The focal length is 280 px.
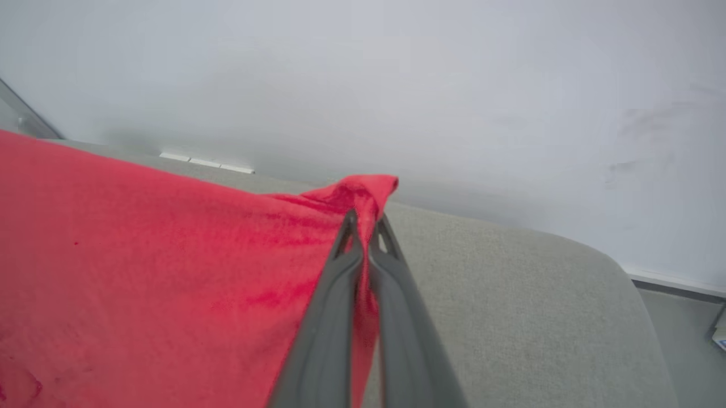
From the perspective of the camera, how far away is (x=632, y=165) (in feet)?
1.389

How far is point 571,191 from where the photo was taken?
49.4cm

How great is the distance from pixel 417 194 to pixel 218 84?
0.434m

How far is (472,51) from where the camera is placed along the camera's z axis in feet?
1.167

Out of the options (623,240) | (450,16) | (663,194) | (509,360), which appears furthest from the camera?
(623,240)

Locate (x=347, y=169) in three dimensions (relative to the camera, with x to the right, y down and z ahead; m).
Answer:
(-0.029, -0.063, 0.580)

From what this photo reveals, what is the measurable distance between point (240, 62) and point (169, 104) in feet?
0.739

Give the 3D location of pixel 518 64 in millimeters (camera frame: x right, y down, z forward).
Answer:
(205, -177, 355)

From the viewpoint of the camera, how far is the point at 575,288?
323mm

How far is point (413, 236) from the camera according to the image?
362mm

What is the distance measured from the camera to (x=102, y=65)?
511mm

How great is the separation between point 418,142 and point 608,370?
38.6 cm

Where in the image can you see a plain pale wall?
(396, 68)

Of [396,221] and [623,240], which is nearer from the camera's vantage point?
[396,221]

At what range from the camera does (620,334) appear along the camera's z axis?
0.959 ft

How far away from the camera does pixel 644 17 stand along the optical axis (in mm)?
284

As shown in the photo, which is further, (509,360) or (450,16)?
(450,16)

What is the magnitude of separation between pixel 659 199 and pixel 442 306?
1.565ft
